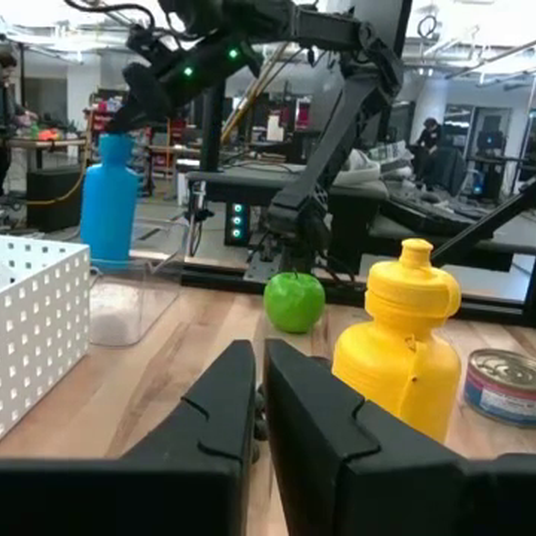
> Suppose another picture is butted against this photo's right edge. Is the yellow bottle near (395,362) nearer that shared border than the opposite edge?
yes
> Suppose you trimmed away the right half of the picture. Would most of the yellow bottle near (395,362) remain?
no
